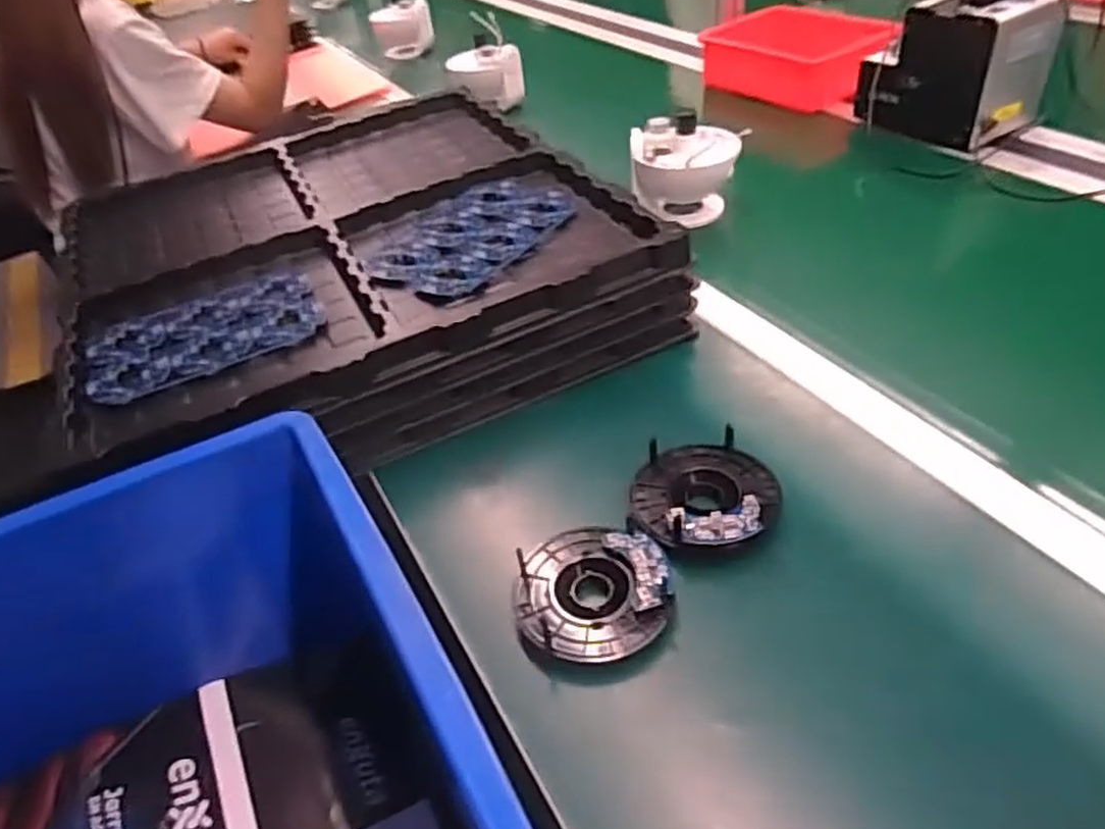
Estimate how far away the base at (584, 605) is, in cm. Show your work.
Endpoints: (514, 597), (674, 597)
Actual size: about 10.3 cm
Size in the image = 674 - 514 = 160 px
Focal length: about 730 px
Depth = focal length * actual size / size in the image = 730 * 10.3 / 160 = 47.0 cm
